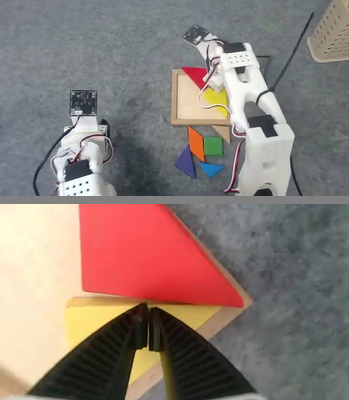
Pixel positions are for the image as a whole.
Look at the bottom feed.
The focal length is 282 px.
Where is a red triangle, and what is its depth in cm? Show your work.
Position in the image: (133, 244)
Edge pixels: (81, 277), (165, 207)
Size in pixels = sqrt((165 - 81)**2 + (277 - 207)**2) = 109 px
True size ~ 4.4 cm
Distance = focal length * true size / size in pixels = 282 * 4.4 / 109 = 11.4 cm
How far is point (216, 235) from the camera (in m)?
0.126
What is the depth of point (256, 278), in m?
0.134
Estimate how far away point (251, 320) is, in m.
0.141
